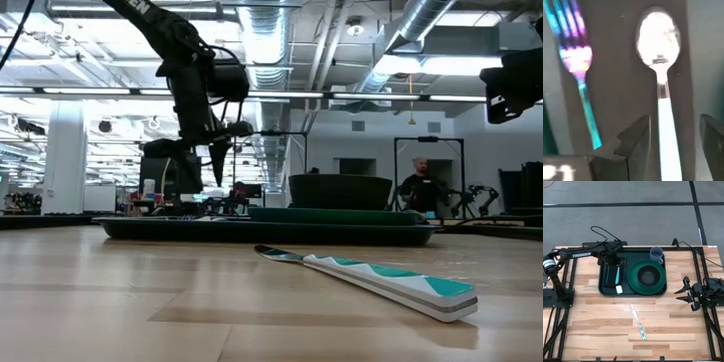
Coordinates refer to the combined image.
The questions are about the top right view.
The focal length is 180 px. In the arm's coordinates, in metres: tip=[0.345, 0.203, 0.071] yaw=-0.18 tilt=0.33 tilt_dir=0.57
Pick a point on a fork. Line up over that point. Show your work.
Fork: pixel (576, 56)
Going straight down, the gripper lands at: (654, 102)
Error right in the picture ≈ -0.069 m
Error up in the picture ≈ 0.044 m
Picture right, in the arm's axes = (cos(yaw), sin(yaw)) = (cos(-0.18), sin(-0.18)) = (0.984, -0.179)
Picture up, in the arm's axes = (-sin(yaw), cos(yaw)) = (0.179, 0.984)
Move = error right × picture right + error up × picture up = -0.069 × (0.984, -0.179) + 0.044 × (0.179, 0.984) = (-0.060, 0.056) m
Goal = tip + move = (0.345, 0.203) + (-0.060, 0.056) = (0.285, 0.259) m
Length of the move = √((-0.060)² + 0.056²) = 0.082 m
Already lined up (within 0.02 m)? 0.082 ≥ 0.02, so no
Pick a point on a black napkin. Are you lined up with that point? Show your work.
Black napkin: pixel (621, 73)
Going straight down, the gripper lands at: (654, 102)
Error right in the picture ≈ -0.031 m
Error up in the picture ≈ 0.029 m
Picture right, in the arm's axes = (cos(yaw), sin(yaw)) = (cos(-0.18), sin(-0.18)) = (0.984, -0.179)
Picture up, in the arm's axes = (-sin(yaw), cos(yaw)) = (0.179, 0.984)
Move = error right × picture right + error up × picture up = -0.031 × (0.984, -0.179) + 0.029 × (0.179, 0.984) = (-0.025, 0.034) m
Goal = tip + move = (0.345, 0.203) + (-0.025, 0.034) = (0.320, 0.237) m
Length of the move = √((-0.025)² + 0.034²) = 0.042 m
Lined up (within 0.02 m)? 0.042 ≥ 0.02, so no
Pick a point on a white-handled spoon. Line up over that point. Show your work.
White-handled spoon: pixel (658, 51)
Going straight down, the gripper lands at: (654, 102)
Error right in the picture ≈ 0.003 m
Error up in the picture ≈ 0.049 m
Picture right, in the arm's axes = (cos(yaw), sin(yaw)) = (cos(-0.18), sin(-0.18)) = (0.984, -0.179)
Picture up, in the arm's axes = (-sin(yaw), cos(yaw)) = (0.179, 0.984)
Move = error right × picture right + error up × picture up = 0.003 × (0.984, -0.179) + 0.049 × (0.179, 0.984) = (0.012, 0.048) m
Goal = tip + move = (0.345, 0.203) + (0.012, 0.048) = (0.357, 0.251) m
Length of the move = √(0.012² + 0.048²) = 0.049 m
Already lined up (within 0.02 m)? 0.049 ≥ 0.02, so no
